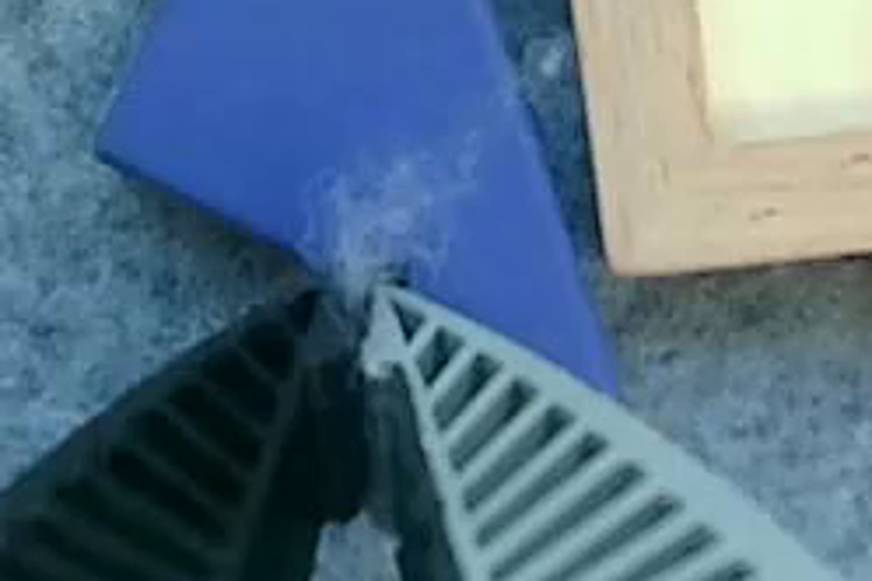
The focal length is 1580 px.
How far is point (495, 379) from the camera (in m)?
0.11
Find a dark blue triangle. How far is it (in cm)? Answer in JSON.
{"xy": [337, 29], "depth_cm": 12.2}
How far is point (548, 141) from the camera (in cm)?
12.8
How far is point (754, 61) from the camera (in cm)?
12.4
